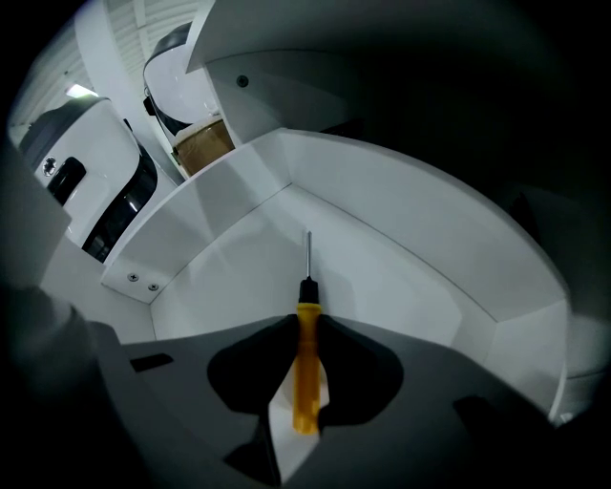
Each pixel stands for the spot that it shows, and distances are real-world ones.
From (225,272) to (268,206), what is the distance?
0.104 meters

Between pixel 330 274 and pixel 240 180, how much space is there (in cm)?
15.3

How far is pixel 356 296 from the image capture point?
0.120 meters

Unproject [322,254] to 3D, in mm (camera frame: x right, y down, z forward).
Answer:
(13, 11, 147)

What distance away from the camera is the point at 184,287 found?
145mm

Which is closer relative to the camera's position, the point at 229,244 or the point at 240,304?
the point at 240,304

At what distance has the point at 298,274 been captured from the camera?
13.9cm

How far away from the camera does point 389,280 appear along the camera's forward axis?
12.3 centimetres

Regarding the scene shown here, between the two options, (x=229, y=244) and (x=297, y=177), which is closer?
(x=229, y=244)

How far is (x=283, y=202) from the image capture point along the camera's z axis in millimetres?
197

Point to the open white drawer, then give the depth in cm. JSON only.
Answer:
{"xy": [382, 229], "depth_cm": 14.6}

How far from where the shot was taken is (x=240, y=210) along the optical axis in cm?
18.2

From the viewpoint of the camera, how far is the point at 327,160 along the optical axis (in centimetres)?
13.5

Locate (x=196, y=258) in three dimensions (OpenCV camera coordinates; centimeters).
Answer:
(-15.2, 1.9, 16.5)

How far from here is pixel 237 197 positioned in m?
0.170

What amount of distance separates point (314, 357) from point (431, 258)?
0.448 ft

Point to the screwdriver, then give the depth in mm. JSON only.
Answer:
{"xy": [305, 377], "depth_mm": 85}

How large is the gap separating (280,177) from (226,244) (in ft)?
0.399
